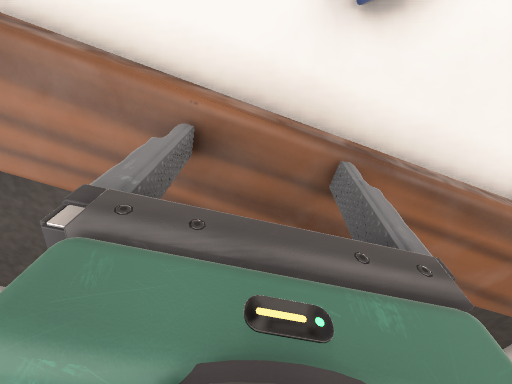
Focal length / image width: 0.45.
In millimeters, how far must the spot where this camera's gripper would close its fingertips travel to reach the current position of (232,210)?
59

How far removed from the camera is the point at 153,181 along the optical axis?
4.43 inches

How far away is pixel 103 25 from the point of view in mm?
184

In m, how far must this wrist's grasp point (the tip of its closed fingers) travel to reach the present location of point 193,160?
0.057

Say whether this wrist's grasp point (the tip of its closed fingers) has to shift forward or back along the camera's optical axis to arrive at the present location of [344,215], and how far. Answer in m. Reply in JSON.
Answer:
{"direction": "back", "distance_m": 0.027}

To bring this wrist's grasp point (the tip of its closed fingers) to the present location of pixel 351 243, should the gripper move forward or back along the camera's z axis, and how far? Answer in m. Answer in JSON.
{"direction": "back", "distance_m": 0.106}

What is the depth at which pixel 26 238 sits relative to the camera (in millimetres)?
1330

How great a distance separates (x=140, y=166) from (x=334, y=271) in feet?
0.300

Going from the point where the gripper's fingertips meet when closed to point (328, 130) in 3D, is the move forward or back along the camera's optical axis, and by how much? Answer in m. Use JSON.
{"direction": "forward", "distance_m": 0.035}

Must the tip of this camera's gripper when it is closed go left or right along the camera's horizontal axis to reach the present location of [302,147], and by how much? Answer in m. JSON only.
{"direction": "right", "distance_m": 0.028}

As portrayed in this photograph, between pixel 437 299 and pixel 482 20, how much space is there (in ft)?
0.720

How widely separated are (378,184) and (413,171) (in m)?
0.032

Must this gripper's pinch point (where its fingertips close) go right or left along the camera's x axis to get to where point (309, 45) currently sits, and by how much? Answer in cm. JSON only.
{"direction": "right", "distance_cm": 3.4}

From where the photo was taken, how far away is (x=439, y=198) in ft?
0.653

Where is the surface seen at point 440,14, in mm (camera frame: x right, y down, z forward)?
(133, -128, 173)

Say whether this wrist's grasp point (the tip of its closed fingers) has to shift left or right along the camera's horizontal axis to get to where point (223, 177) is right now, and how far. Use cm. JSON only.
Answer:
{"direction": "left", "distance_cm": 3.4}

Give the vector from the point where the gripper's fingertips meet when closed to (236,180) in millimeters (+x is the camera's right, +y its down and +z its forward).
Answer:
(-23, 16, 14)

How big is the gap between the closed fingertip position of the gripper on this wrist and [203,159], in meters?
0.049

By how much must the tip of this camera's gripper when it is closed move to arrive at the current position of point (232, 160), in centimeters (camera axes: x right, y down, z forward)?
(-2.6, 0.1, 0.5)

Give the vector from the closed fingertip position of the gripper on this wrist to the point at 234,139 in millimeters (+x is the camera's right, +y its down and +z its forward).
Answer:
(-23, -13, -4)
